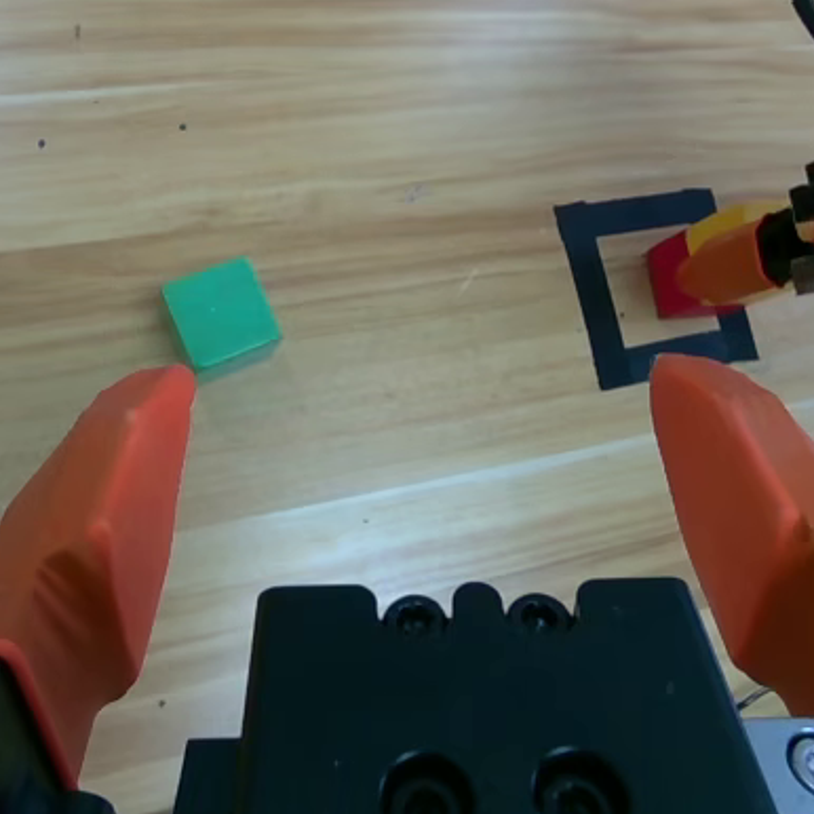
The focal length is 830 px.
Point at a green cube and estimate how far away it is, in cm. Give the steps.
Pixel: (218, 315)
Edge pixels: (205, 270), (238, 364)
Size in the image = √((238 − 205)² + (364 − 270)²) = 100 px
True size ≈ 4.3 cm
Depth = focal length × true size ÷ size in the image = 830 × 4.3 ÷ 100 = 35.7 cm
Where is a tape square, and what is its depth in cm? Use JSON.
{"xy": [606, 306], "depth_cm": 44.5}
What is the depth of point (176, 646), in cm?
35.8
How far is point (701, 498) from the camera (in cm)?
11.9
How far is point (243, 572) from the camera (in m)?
0.372
